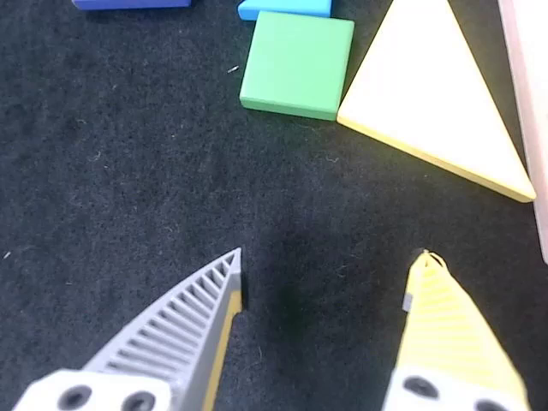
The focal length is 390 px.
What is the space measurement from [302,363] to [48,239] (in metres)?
0.106

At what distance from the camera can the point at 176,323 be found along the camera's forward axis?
0.095 metres

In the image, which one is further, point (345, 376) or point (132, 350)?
point (345, 376)

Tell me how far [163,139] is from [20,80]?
0.067 meters

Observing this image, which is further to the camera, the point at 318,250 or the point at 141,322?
the point at 318,250

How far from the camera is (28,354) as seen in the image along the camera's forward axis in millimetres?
146

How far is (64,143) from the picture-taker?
6.07 inches

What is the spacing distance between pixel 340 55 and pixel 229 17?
48 millimetres

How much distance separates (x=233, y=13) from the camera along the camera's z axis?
0.500 ft

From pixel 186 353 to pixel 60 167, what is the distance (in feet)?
0.337

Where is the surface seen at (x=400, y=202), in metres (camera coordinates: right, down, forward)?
(0.047, 0.001, 0.136)

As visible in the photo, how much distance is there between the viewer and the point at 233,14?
0.152m

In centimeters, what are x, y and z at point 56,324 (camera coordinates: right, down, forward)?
(-7.7, 4.6, 14.6)

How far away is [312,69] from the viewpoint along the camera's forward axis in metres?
0.135

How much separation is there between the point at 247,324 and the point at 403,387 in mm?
73

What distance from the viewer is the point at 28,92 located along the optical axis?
6.25 inches

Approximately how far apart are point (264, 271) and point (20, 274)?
94 millimetres

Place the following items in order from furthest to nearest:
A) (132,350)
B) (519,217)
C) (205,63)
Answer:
(205,63) → (519,217) → (132,350)

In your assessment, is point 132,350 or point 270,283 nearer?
point 132,350

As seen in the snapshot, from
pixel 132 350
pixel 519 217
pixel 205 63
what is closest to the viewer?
pixel 132 350

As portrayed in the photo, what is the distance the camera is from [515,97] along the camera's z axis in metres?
0.134

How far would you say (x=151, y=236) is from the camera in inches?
5.72

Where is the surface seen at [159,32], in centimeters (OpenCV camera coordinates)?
(-4.2, -6.6, 15.5)
